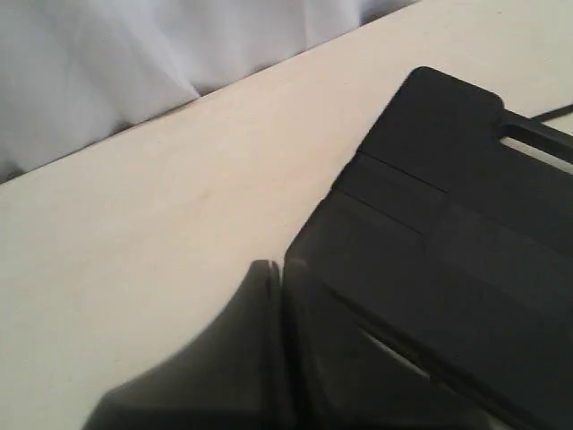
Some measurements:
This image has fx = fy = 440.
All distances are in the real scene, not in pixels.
range point 168,154 to point 202,140: 0.040 meters.
range point 97,37 to point 562,365: 0.425 meters.
range point 199,180 to point 209,120: 0.073 meters.
viewer distance to point 562,365: 0.274 meters.
range to point 168,154: 0.477 meters.
point 209,120 vs point 97,37 nearer: Point 97,37.
